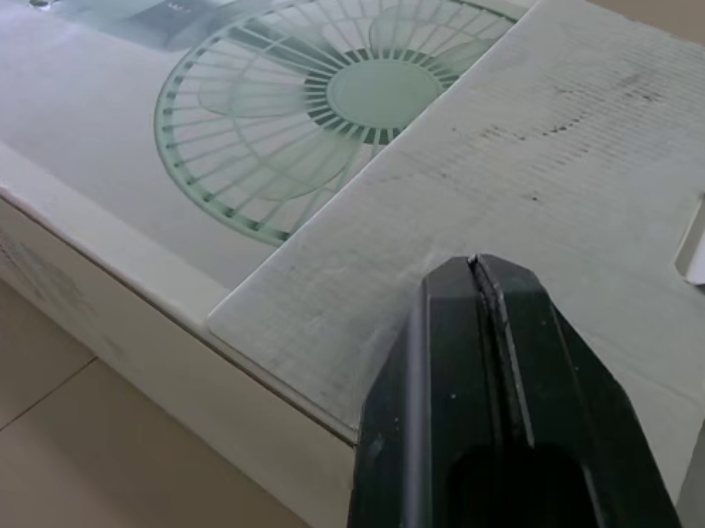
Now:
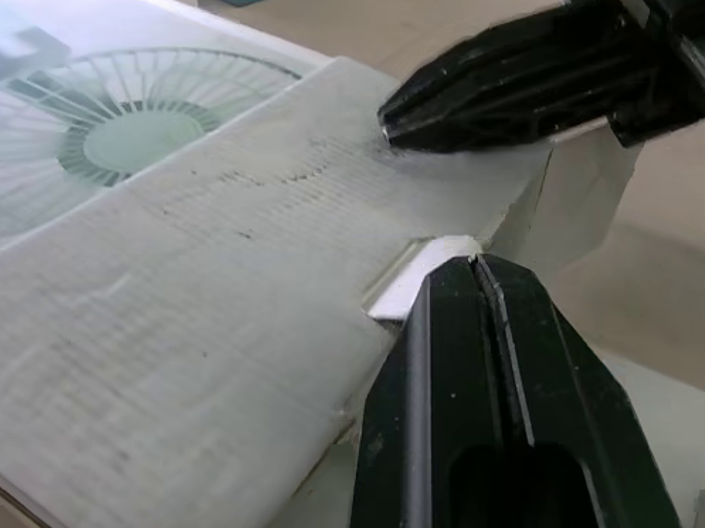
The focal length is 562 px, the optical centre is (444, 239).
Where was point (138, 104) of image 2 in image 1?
[362, 52]
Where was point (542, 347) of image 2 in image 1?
on the gripper
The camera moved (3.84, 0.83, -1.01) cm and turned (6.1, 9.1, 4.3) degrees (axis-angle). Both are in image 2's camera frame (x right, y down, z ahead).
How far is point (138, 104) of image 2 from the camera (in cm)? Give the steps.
Match in image 1: (362, 52)
Lens distortion: small
Without the rotation = (362, 52) rotated by (-6.1, -9.1, -4.3) degrees = (260, 121)
Disparity in x = 260 − 138 = 122 px
Pixels from centre = 260 − 444 = -184 px
Depth = (focal length × move right − pixels from centre × move ahead) / disparity = (562 × 3.84 − (-184) × (-1.01)) / 122 = (2158.08 − 185.84) / 122 = 1972.24 / 122 = 16.2 cm
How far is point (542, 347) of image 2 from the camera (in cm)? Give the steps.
Match in image 1: it moves with the camera, so can't triangulate
Estimated depth ≈ 6.8 cm
